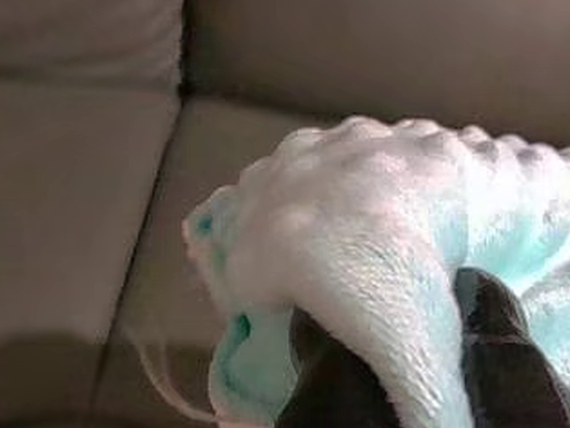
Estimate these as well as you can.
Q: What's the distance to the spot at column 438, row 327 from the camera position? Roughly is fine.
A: 3 inches.
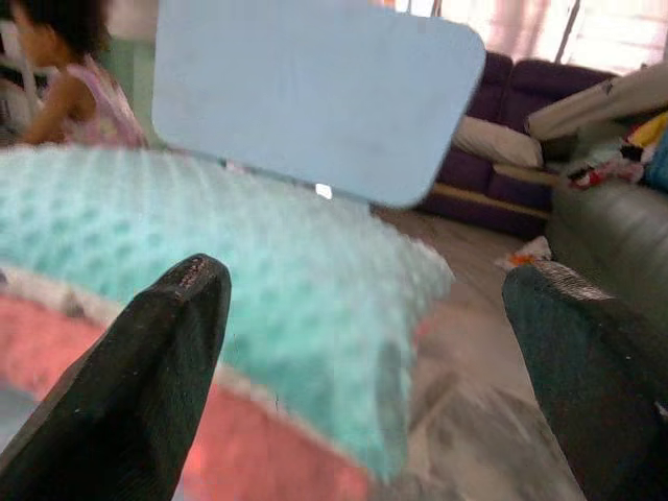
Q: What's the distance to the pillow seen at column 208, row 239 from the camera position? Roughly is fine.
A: 10 inches.
